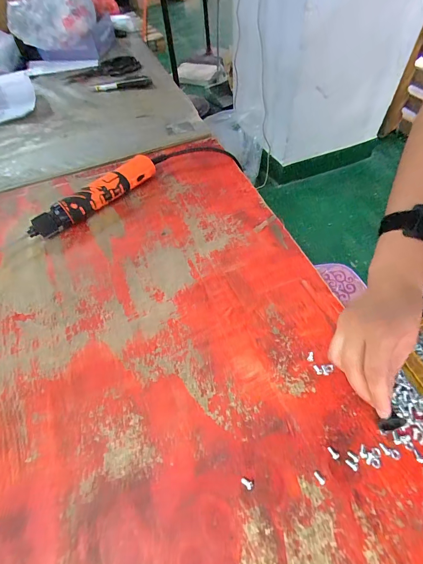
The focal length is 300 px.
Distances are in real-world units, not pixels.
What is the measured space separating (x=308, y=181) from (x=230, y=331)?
5.109ft

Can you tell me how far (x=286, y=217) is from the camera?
173.3cm

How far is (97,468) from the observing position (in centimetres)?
29.5

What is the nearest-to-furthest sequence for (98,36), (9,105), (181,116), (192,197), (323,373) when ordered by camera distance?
(323,373) < (192,197) < (181,116) < (9,105) < (98,36)

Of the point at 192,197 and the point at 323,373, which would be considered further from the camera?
the point at 192,197

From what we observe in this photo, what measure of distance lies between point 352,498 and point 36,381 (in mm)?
350

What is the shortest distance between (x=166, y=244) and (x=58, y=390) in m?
0.243

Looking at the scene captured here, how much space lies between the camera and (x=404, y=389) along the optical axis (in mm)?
316

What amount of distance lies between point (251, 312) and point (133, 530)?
0.818 ft

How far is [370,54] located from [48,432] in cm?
174.8

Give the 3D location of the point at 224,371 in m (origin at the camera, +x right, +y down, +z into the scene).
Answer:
(0.015, 0.103, 0.344)

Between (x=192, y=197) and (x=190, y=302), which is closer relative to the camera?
(x=190, y=302)

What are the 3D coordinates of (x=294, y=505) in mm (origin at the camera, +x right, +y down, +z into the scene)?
(76, 203, 272)

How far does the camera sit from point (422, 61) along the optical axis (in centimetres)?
153.6

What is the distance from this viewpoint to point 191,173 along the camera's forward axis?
56.4 cm

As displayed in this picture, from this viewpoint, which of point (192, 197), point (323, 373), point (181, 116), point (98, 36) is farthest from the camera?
point (98, 36)

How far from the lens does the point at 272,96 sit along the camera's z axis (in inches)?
56.65

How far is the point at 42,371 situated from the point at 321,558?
13.17 inches

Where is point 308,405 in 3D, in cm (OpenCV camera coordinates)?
(10.3, 13.2, 31.8)

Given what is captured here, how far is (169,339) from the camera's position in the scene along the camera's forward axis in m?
0.370

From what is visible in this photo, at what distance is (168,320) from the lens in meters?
0.385

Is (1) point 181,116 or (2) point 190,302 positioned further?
(1) point 181,116

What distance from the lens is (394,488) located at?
0.908ft
